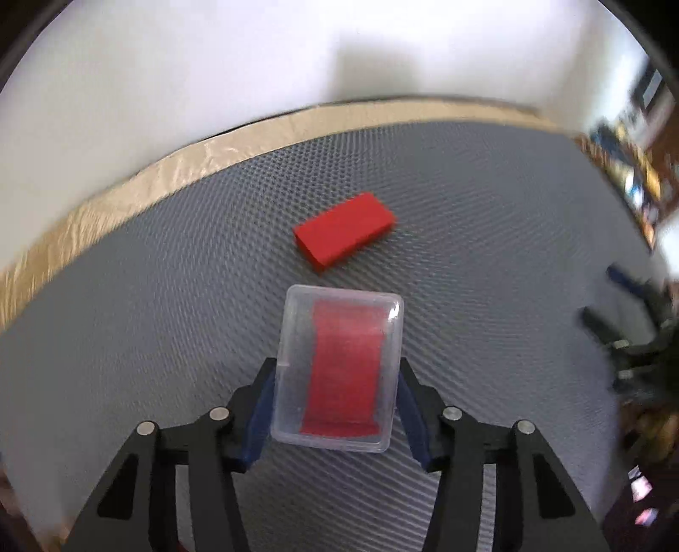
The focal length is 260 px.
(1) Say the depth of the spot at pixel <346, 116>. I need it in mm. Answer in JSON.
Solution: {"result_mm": 201}
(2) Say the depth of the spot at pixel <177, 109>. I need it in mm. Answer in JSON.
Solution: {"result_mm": 153}
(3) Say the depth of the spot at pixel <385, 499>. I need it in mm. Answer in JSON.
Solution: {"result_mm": 101}
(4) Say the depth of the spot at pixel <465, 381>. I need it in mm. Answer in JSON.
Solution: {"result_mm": 125}
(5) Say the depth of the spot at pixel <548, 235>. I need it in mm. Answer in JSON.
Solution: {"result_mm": 170}
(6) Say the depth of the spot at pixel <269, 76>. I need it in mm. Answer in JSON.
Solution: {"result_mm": 168}
